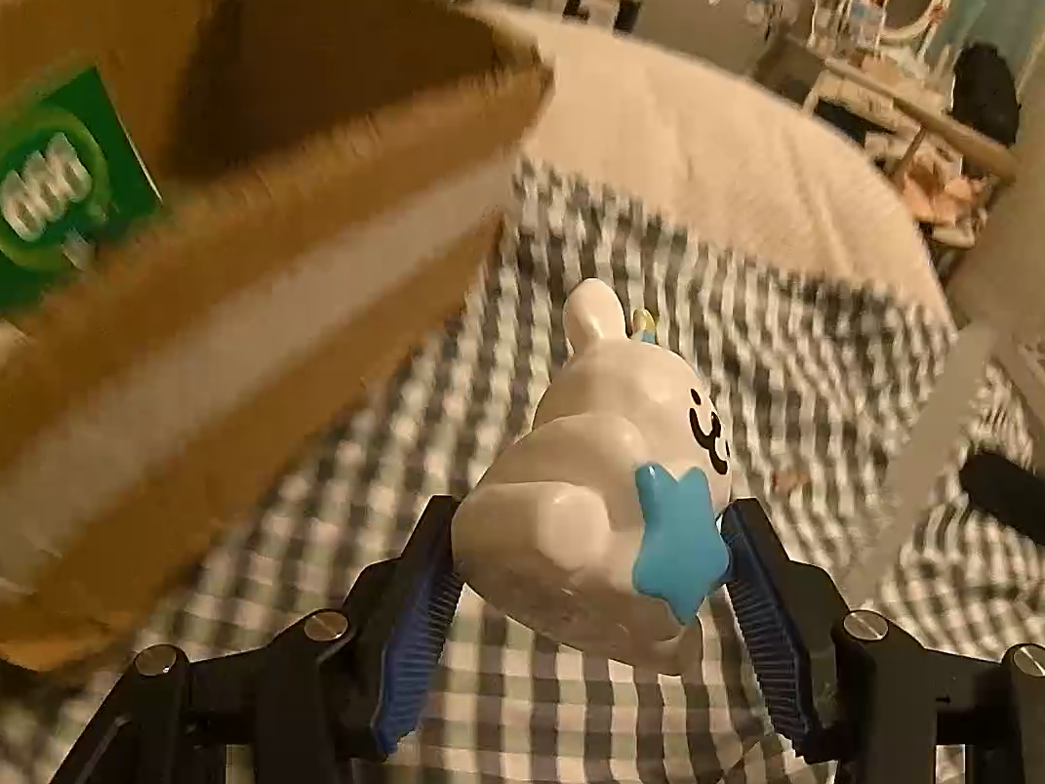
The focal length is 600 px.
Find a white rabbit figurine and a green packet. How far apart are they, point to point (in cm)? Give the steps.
White rabbit figurine: pixel (591, 537), depth ≈ 8.7 cm
Green packet: pixel (92, 189), depth ≈ 17.0 cm
Gap in the image plane ≈ 22.1 cm
Depth gap = 17.0 − 8.7 = 8.3 cm
Straight-line distance = √(gap in the image plane² + depth gap²) = √(22.1² + 8.3²) = 23.6 cm
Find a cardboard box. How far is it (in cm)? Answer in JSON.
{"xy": [325, 128], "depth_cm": 28.2}
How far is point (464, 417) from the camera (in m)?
0.263
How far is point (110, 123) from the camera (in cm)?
17.1
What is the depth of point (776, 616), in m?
0.080
